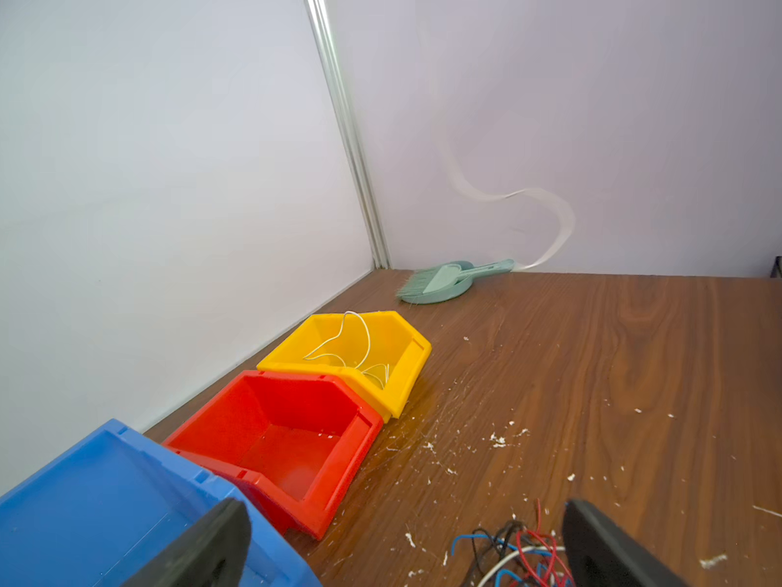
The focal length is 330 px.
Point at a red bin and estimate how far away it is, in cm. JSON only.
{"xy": [284, 433], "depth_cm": 40.8}
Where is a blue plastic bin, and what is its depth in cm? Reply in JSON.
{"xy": [95, 514], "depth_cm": 29.6}
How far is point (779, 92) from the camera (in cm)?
36.9
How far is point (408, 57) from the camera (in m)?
0.589
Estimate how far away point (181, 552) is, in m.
0.070
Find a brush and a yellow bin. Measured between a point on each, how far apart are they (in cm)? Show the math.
Brush: pixel (437, 284), depth ≈ 60.2 cm
Yellow bin: pixel (411, 349), depth ≈ 40.9 cm
Difference across the image ≈ 10.8 cm
Depth difference = 60.2 − 40.9 = 19.3 cm
Distance = √(difference across the image² + depth difference²) = √(10.8² + 19.3²) = 22.1 cm
